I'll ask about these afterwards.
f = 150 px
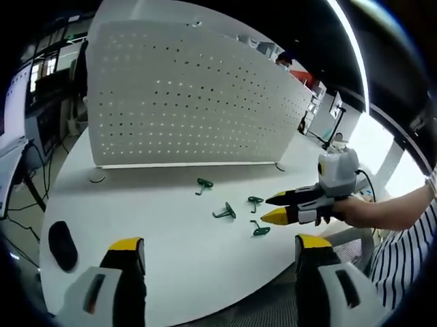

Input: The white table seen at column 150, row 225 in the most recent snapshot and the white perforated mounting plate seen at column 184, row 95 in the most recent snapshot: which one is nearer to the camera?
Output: the white table
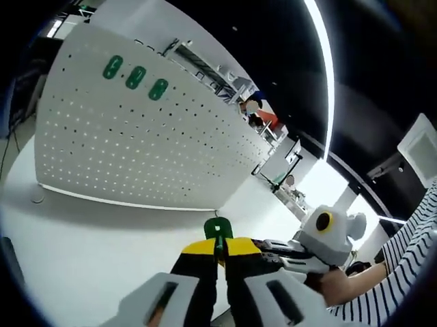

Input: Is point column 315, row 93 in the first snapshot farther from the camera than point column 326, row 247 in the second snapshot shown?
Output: yep
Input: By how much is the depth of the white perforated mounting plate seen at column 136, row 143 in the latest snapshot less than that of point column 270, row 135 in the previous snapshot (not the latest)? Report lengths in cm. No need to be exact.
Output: 23 centimeters
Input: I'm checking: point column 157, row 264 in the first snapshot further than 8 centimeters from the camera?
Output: yep
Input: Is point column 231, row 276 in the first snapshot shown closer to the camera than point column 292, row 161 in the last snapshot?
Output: yep
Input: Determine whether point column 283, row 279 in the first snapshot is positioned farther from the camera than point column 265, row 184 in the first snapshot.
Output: nope
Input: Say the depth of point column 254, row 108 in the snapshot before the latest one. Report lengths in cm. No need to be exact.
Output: 39 centimeters
